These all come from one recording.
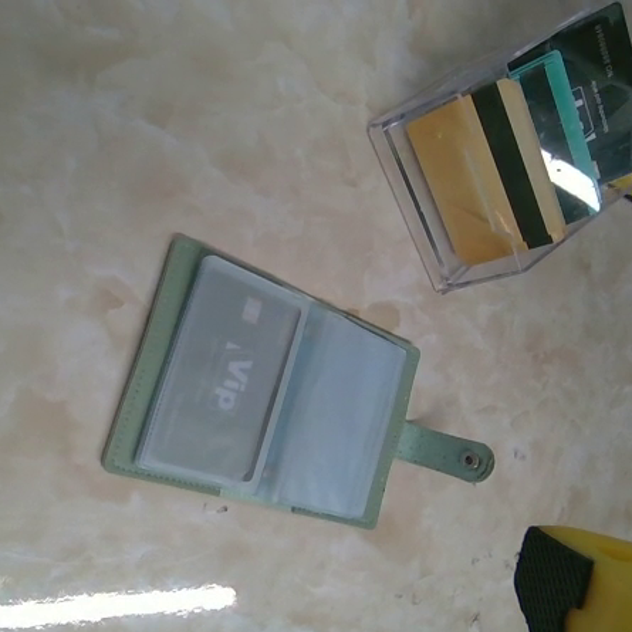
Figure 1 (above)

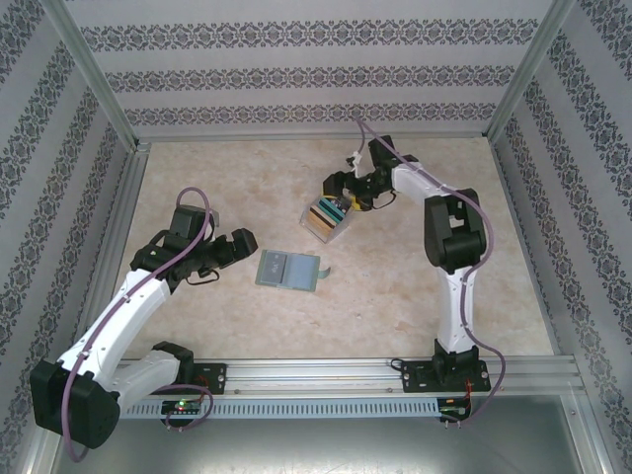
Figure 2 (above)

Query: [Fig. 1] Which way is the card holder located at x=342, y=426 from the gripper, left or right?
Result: right
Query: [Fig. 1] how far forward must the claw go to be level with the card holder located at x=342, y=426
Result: roughly 6.7 in
